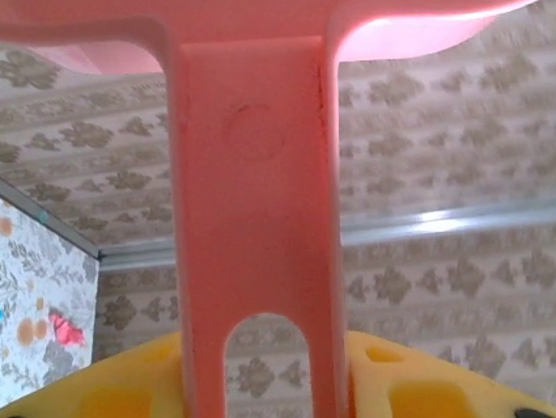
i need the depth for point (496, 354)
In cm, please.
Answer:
91.7
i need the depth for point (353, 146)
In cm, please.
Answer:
75.1
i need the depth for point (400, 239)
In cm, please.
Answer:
101.7
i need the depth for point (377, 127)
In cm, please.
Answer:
70.8
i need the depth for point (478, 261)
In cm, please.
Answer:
97.9
